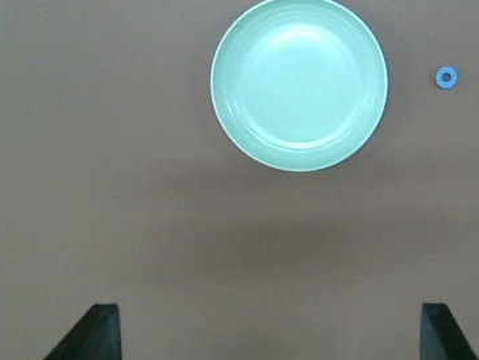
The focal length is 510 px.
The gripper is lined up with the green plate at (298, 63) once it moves 0.1 inches right and 3.6 inches up.
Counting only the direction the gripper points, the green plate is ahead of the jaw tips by 16.8 inches.
